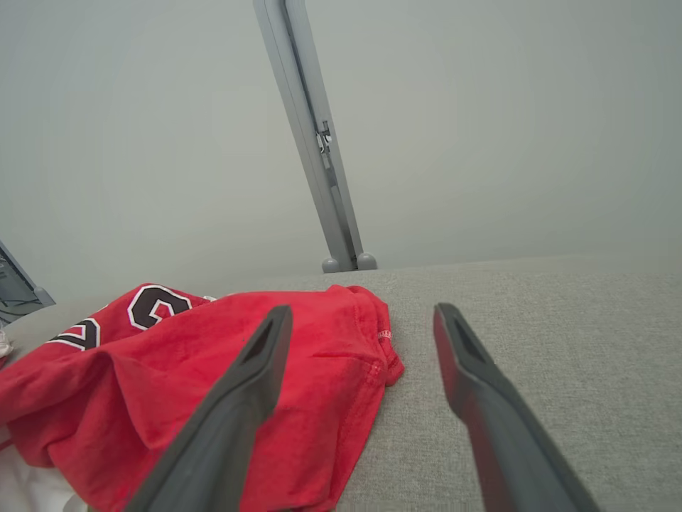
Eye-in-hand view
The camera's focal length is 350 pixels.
closest between the garment at pixel (187, 384) and the surface at (370, 195): garment at pixel (187, 384)
the surface at (312, 80) distance from lens (centimetres): 58
estimated depth of the surface at (344, 106) (centimetres): 59
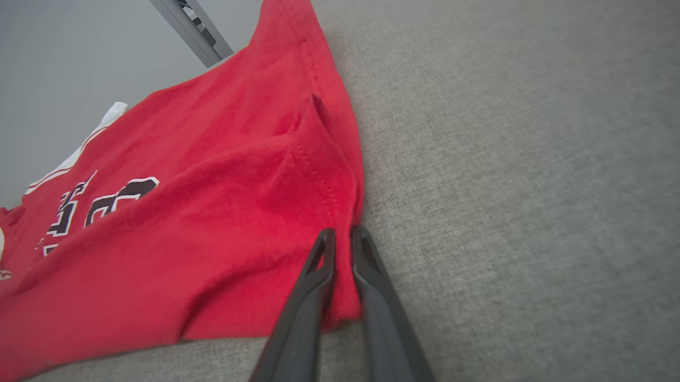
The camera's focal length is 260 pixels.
closest between the garment at pixel (213, 212) and the surface at (474, 245): surface at (474, 245)
the surface at (613, 65) distance from lens (centimetres): 10
estimated depth of the surface at (591, 77) (centimetres): 10
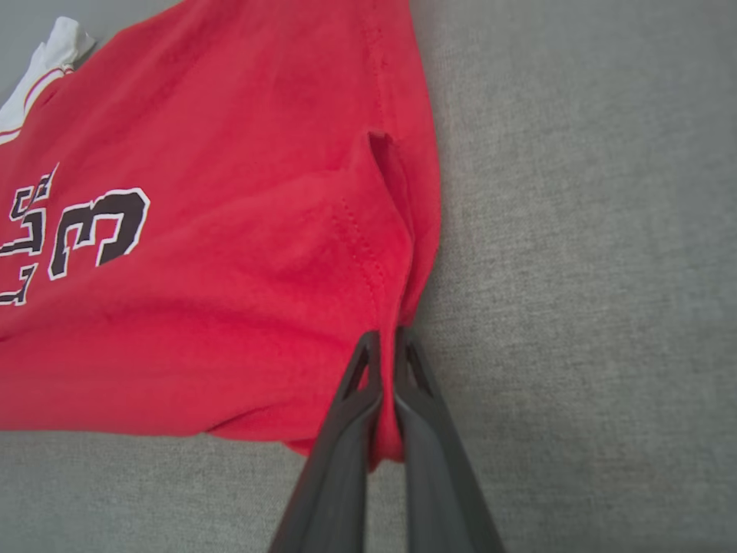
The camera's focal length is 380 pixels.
closest between the garment at pixel (199, 269) and the surface at (460, 282): surface at (460, 282)
the surface at (227, 259) distance from lens (centimetres): 14
estimated depth of the surface at (638, 530) (centimetres): 8
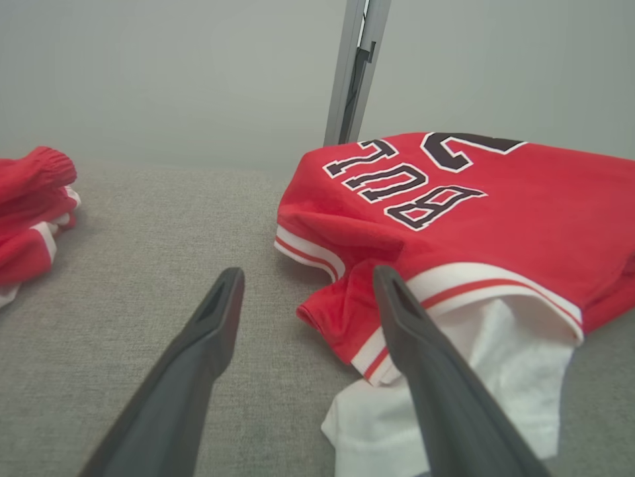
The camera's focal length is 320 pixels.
closest between the tabletop at pixel (155, 232) and the surface at (286, 249): surface at (286, 249)
the surface at (419, 350) distance from lens (centimetres): 7
estimated depth of the surface at (298, 440) (centimetres): 14
